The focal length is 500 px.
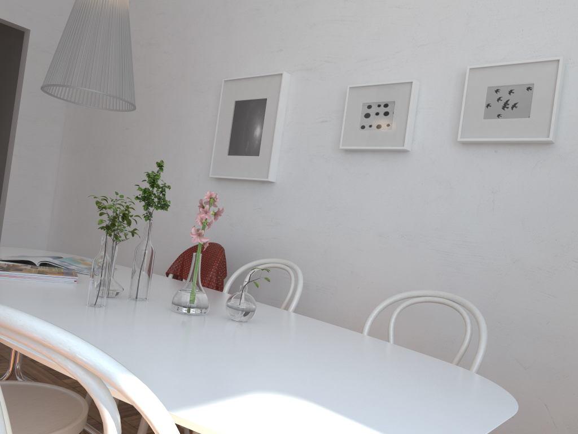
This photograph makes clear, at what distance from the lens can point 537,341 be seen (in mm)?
1624

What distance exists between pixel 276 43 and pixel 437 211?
1219 millimetres

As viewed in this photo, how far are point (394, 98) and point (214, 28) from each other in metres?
1.32

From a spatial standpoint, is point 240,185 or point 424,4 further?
point 240,185

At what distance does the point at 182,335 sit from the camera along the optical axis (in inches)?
44.2

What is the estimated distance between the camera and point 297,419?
73cm

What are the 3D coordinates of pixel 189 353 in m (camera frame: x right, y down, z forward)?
(-0.20, 0.25, 0.99)

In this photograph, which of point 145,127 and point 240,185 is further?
point 145,127

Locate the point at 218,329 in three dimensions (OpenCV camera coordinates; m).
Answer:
(-0.17, 0.26, 1.24)

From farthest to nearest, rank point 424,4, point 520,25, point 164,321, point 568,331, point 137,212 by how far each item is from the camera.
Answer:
point 137,212, point 424,4, point 520,25, point 568,331, point 164,321

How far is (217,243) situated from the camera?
238cm

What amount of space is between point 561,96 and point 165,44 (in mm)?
2310

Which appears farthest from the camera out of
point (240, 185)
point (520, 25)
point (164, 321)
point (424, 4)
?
point (240, 185)

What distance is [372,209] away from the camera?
2059 millimetres

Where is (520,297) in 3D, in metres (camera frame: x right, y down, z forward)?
(0.77, 0.24, 1.67)

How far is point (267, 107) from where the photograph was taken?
2427mm

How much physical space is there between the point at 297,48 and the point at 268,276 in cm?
110

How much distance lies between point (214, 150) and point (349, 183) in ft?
2.78

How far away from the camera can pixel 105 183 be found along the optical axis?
3.39 metres

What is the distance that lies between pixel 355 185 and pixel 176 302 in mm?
1028

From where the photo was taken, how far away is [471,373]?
115cm

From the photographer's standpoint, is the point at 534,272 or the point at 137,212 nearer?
the point at 534,272

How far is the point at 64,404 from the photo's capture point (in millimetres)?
1300
